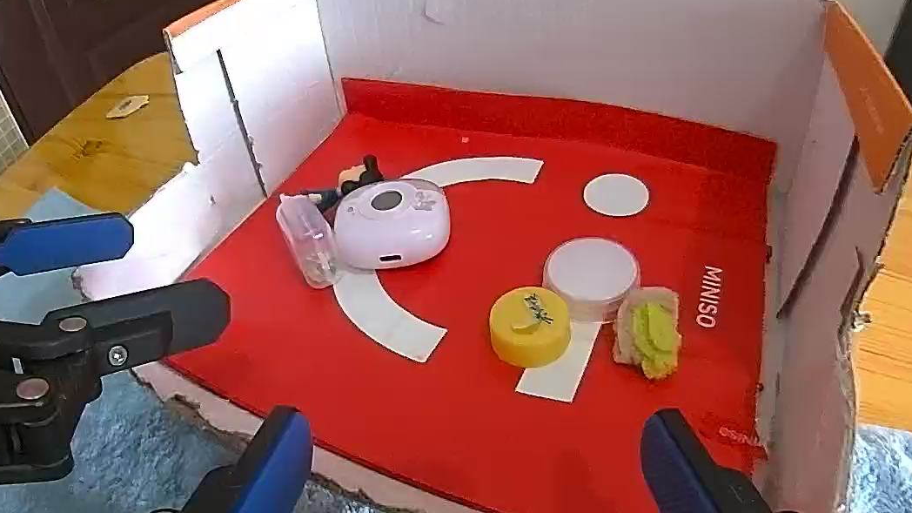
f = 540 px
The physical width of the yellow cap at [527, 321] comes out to 2.8 centimetres.
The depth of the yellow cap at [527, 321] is 19.1 centimetres.
